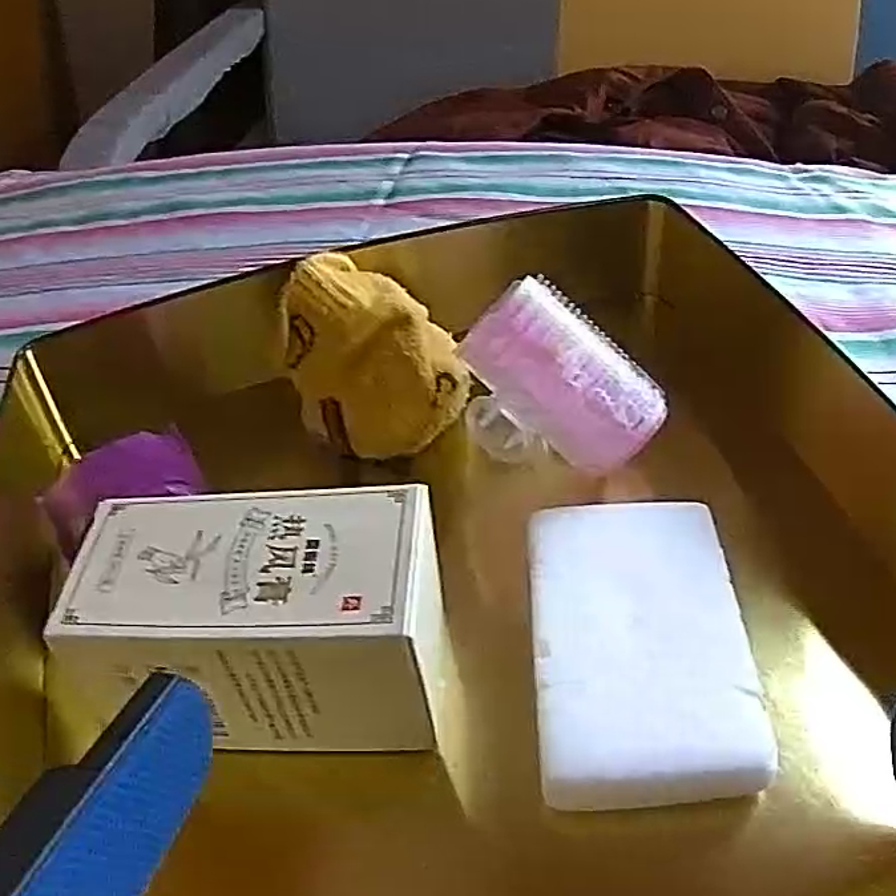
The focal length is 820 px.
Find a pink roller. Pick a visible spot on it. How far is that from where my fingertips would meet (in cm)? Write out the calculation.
Where the fingertips would meet: pixel (546, 652), depth ~ 13.1 cm
Pink roller: pixel (566, 375), depth ~ 25.6 cm
Ahead = object depth - fingertip depth = 25.6 - 13.1 = 12.5 cm
Right of the fingertips ~ 0.6 cm
Down from the fingertips ~ -5.5 cm
Straight-line distance = sqrt(ahead**2 + right**2 + down**2) = sqrt(12.5**2 + 0.6**2 + (-5.5)**2) = 13.7 cm
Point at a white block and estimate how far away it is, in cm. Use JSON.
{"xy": [638, 652], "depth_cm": 21.0}
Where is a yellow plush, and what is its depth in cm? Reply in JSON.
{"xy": [366, 360], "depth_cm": 27.0}
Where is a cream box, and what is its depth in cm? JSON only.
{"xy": [246, 613], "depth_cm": 18.0}
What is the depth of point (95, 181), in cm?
49.6
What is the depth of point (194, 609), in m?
0.18
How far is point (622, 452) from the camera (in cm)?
26.2
